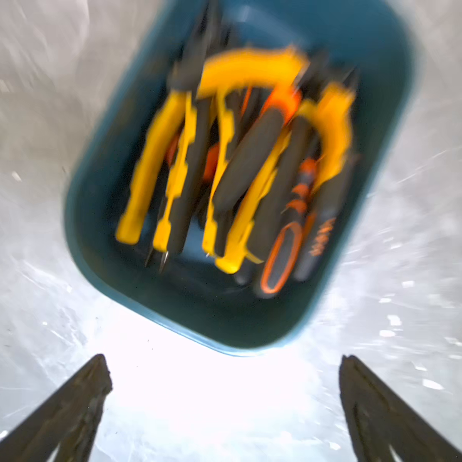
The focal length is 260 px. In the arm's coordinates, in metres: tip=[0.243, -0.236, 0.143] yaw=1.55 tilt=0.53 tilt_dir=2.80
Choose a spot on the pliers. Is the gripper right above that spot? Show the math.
Pliers: pixel (244, 160)
Spot straight below the gripper: (193, 292)
Offset right in the picture: about 0.025 m
Offset up in the picture: about 0.088 m
Picture right, in the arm's axes = (cos(yaw), sin(yaw)) = (cos(1.55), sin(1.55)) = (0.021, 1.000)
Picture up, in the arm's axes = (-sin(yaw), cos(yaw)) = (-1.000, 0.021)
Move = offset right * picture right + offset up * picture up = 0.025 * (0.021, 1.000) + 0.088 * (-1.000, 0.021) = (-0.087, 0.027) m
Target = tip + move = (0.243, -0.236) + (-0.087, 0.027) = (0.156, -0.209) m
Distance to move = sqrt((-0.087)^2 + 0.027^2) = 0.091 m
Lined up (within 0.02 m)? 0.091 >= 0.02, so no
